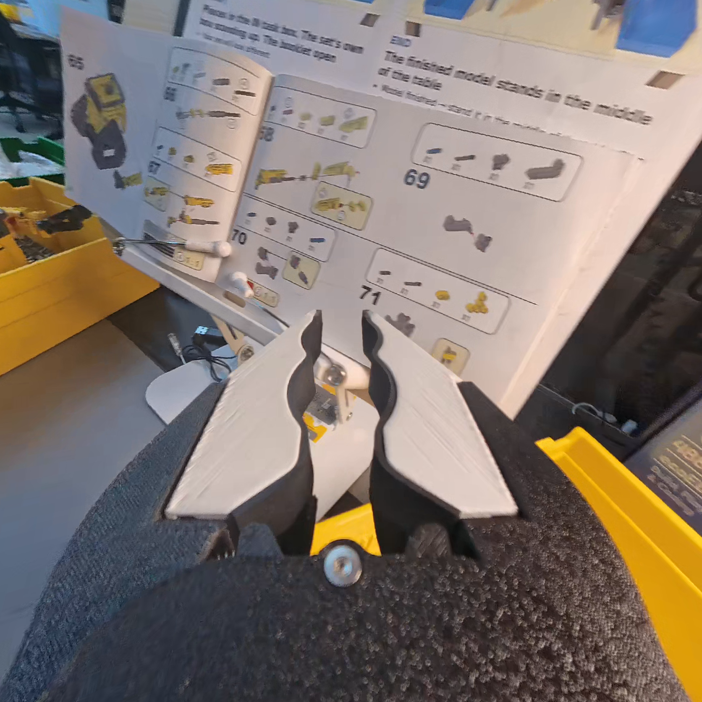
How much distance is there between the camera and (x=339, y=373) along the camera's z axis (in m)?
0.181

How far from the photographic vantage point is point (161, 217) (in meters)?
0.216

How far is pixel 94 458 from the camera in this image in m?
0.288

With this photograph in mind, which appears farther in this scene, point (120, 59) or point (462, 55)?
point (120, 59)

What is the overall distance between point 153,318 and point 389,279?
0.381 meters

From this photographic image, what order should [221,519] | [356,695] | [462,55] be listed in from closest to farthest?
[356,695], [221,519], [462,55]

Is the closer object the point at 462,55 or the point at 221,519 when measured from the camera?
the point at 221,519

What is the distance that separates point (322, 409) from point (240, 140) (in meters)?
0.244

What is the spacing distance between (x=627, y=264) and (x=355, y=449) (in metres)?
3.021

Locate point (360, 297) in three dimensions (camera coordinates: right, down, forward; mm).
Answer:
(5, -29, 181)

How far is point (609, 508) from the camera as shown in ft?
0.837

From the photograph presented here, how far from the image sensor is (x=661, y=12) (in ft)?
0.412

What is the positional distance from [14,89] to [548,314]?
4.619 meters

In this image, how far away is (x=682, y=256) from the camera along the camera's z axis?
1326 mm

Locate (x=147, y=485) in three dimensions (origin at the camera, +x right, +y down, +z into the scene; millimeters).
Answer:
(-40, 27, 67)

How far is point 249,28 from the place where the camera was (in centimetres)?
19.6

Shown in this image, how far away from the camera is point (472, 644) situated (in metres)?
0.044

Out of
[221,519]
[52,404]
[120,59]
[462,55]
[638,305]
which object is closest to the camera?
[221,519]

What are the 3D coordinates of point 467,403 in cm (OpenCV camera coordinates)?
(3.0, 1.4, 8.8)

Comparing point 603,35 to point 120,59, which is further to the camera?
point 120,59

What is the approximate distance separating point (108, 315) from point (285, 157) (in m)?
0.365

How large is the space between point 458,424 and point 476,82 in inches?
6.24

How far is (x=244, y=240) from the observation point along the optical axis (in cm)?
20.9
